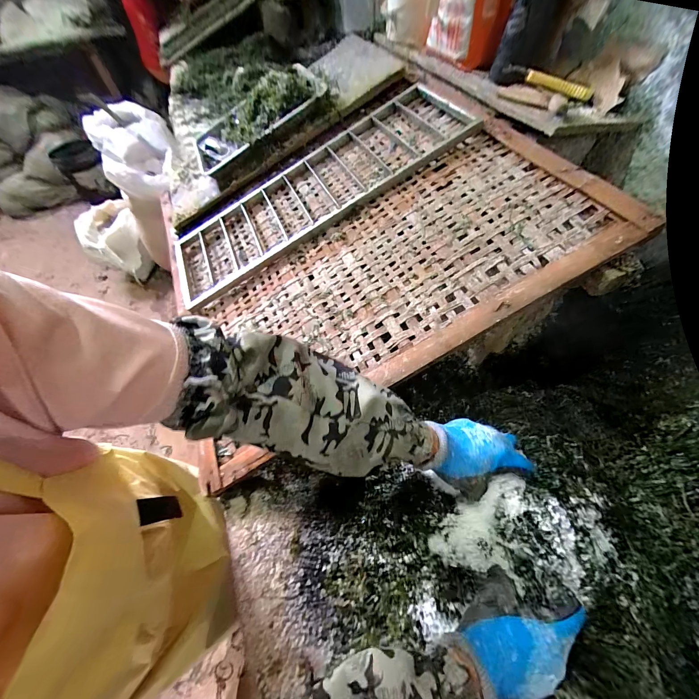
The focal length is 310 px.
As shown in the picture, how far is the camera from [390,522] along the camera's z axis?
0.436 m

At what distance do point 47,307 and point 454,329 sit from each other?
0.435m

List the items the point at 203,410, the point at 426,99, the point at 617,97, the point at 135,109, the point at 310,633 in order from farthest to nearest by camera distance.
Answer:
the point at 135,109
the point at 426,99
the point at 617,97
the point at 310,633
the point at 203,410

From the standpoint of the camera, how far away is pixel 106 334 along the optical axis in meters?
0.203

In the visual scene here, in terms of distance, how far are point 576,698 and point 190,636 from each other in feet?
1.656

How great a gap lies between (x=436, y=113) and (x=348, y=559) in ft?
2.911

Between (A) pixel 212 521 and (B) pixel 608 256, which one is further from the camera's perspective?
(A) pixel 212 521

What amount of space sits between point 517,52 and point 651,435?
740mm

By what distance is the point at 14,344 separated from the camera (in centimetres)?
16.0

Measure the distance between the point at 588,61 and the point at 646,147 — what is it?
0.659ft

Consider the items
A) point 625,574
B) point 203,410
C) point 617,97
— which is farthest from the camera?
point 617,97

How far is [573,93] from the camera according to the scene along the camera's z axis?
0.585m

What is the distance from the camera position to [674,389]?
0.449 m

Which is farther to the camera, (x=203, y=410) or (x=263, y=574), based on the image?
(x=263, y=574)

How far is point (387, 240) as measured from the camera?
0.571 metres

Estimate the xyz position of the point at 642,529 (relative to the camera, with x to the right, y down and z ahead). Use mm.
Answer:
(387, 237, 405)

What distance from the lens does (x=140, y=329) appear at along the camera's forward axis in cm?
22.6

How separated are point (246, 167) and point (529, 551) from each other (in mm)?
998

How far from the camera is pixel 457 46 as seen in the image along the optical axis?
0.677 meters

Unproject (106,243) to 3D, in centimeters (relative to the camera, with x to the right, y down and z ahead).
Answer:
(-139.5, -60.8, 175.5)

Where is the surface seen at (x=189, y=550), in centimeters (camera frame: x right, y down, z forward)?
(-27.9, 34.9, 53.2)

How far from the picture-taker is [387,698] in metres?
0.256

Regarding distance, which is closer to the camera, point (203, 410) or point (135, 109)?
point (203, 410)
